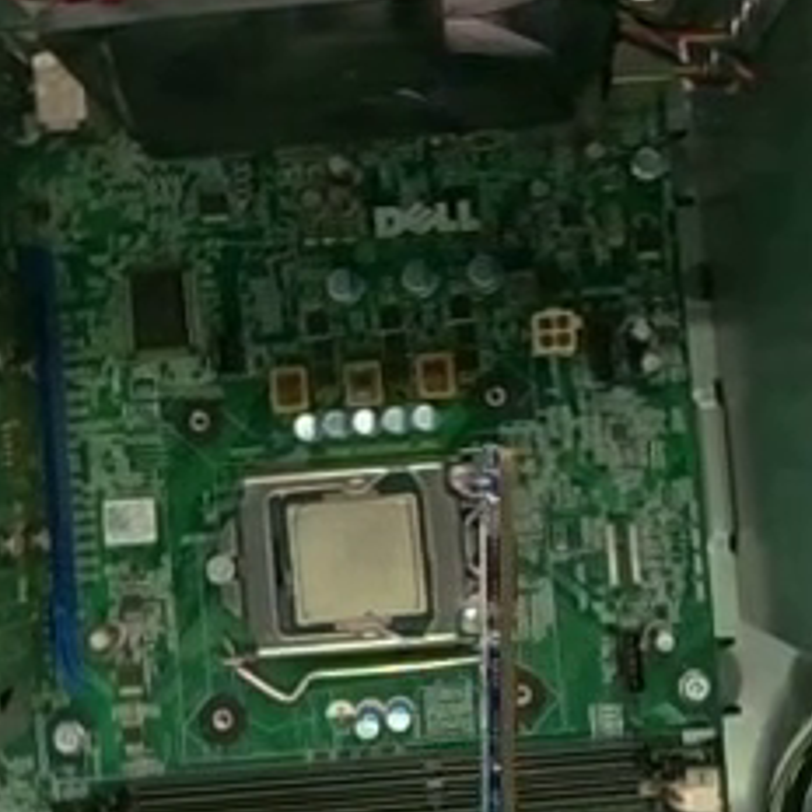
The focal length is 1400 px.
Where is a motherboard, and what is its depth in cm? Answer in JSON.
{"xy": [113, 428], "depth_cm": 35.2}
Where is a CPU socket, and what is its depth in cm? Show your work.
Pixel: (355, 568)
Edge pixels: (243, 566), (460, 554)
Apparent span = √((460 - 243)² + (566 - 554)²) = 217 px
Real span ≈ 5.4 cm
Distance from the camera = focal length · real span / apparent span = 1400 · 5.4 / 217 = 34.8 cm
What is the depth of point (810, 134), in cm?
25.7
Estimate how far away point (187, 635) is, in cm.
34.8
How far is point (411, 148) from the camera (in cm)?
35.3
